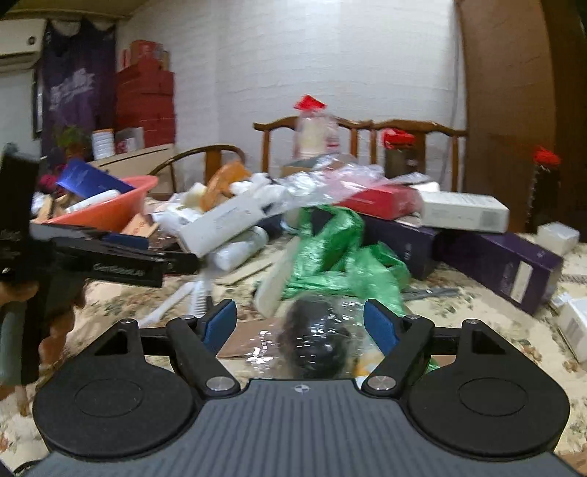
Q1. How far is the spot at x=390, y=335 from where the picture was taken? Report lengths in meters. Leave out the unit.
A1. 0.094

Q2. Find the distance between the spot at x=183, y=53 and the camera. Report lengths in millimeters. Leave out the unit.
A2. 1406

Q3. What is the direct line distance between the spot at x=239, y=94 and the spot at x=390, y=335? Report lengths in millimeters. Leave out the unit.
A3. 1638

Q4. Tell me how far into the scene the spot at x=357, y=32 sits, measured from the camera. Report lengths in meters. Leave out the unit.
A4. 1.101

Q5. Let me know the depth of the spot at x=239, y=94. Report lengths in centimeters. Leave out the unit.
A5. 142.2

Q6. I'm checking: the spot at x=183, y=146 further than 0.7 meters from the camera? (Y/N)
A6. Y

